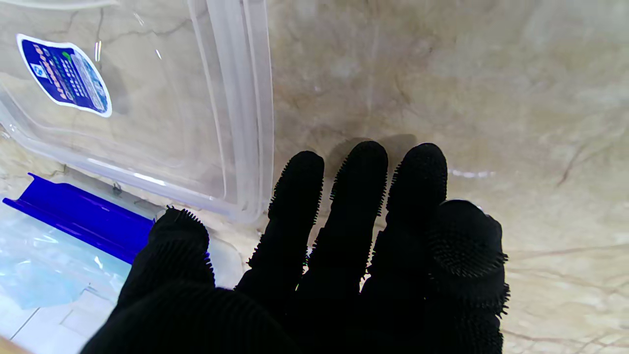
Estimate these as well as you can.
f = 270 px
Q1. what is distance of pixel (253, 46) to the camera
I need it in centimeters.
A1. 10.4 cm.

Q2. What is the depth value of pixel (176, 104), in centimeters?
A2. 13.7 cm.

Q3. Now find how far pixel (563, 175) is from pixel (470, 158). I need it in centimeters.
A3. 3.1 cm.

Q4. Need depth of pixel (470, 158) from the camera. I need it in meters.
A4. 0.102 m.

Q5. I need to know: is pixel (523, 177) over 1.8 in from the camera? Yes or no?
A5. Yes.

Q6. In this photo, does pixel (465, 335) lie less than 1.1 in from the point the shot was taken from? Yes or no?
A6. No.

